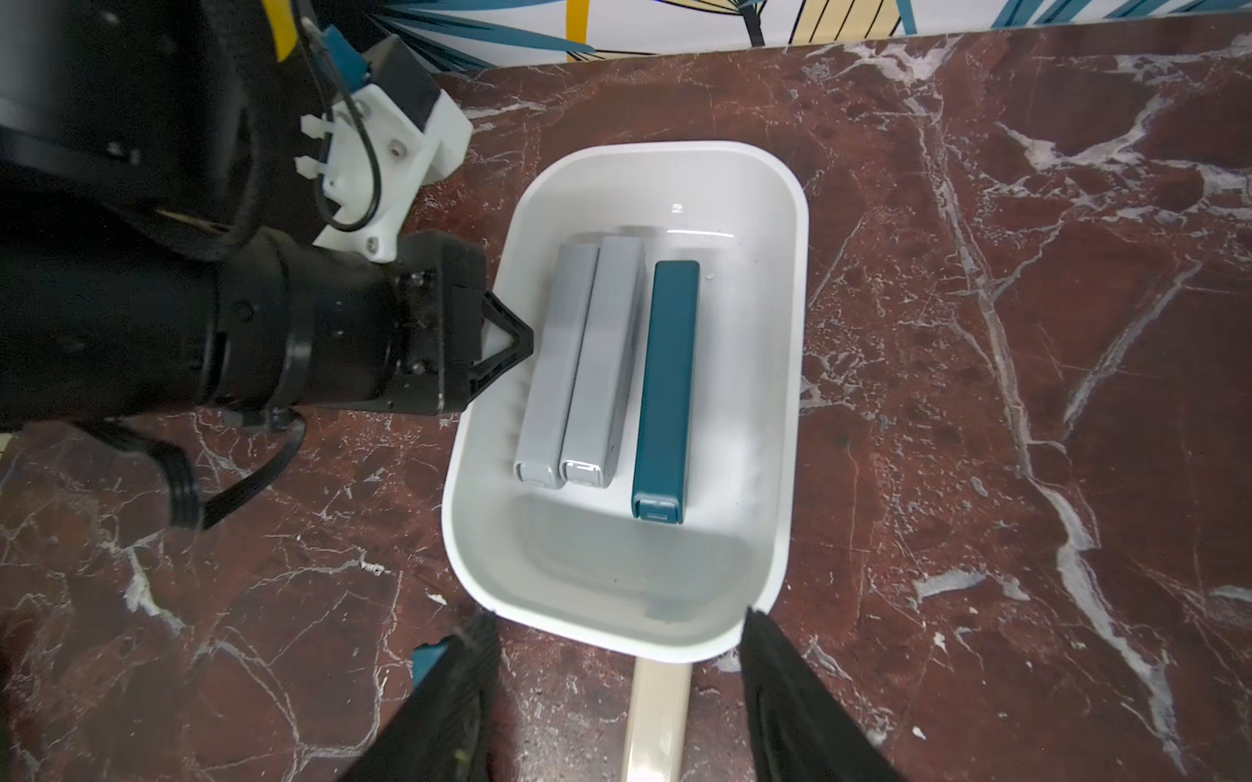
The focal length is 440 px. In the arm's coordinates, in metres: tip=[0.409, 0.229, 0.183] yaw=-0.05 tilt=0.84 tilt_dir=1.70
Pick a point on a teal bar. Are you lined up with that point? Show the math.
Teal bar: at (668, 385)
Spot straight below the gripper: (677, 592)
Error right in the image ≈ 0.003 m
Error up in the image ≈ 0.101 m
Image right, in the arm's axes = (cos(yaw), sin(yaw)) = (cos(-0.05), sin(-0.05)) = (0.999, -0.050)
Image up, in the arm's axes = (-sin(yaw), cos(yaw)) = (0.050, 0.999)
Move = error right × image right + error up × image up = 0.003 × (0.999, -0.050) + 0.101 × (0.050, 0.999) = (0.008, 0.101) m
Goal = tip + move = (0.409, 0.229) + (0.008, 0.101) = (0.417, 0.330) m
Distance to move = √(0.008² + 0.101²) = 0.101 m
Lined up (within 0.02 m)? 0.101 ≥ 0.02, so no
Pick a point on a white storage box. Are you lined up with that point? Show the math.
White storage box: at (792, 337)
Spot straight below the gripper: (677, 592)
Error right in the image ≈ 0.064 m
Error up in the image ≈ 0.106 m
Image right, in the arm's axes = (cos(yaw), sin(yaw)) = (cos(-0.05), sin(-0.05)) = (0.999, -0.050)
Image up, in the arm's axes = (-sin(yaw), cos(yaw)) = (0.050, 0.999)
Move = error right × image right + error up × image up = 0.064 × (0.999, -0.050) + 0.106 × (0.050, 0.999) = (0.069, 0.103) m
Goal = tip + move = (0.409, 0.229) + (0.069, 0.103) = (0.478, 0.332) m
Distance to move = √(0.069² + 0.103²) = 0.124 m
Lined up (within 0.02 m)? 0.124 ≥ 0.02, so no
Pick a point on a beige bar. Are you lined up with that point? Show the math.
Beige bar: at (656, 718)
Spot straight below the gripper: (677, 592)
Error right in the image ≈ -0.009 m
Error up in the image ≈ -0.048 m
Image right, in the arm's axes = (cos(yaw), sin(yaw)) = (cos(-0.05), sin(-0.05)) = (0.999, -0.050)
Image up, in the arm's axes = (-sin(yaw), cos(yaw)) = (0.050, 0.999)
Move = error right × image right + error up × image up = -0.009 × (0.999, -0.050) + (-0.048) × (0.050, 0.999) = (-0.011, -0.048) m
Goal = tip + move = (0.409, 0.229) + (-0.011, -0.048) = (0.398, 0.181) m
Distance to move = √((-0.011)² + (-0.048)²) = 0.049 m
Lined up (within 0.02 m)? 0.049 ≥ 0.02, so no
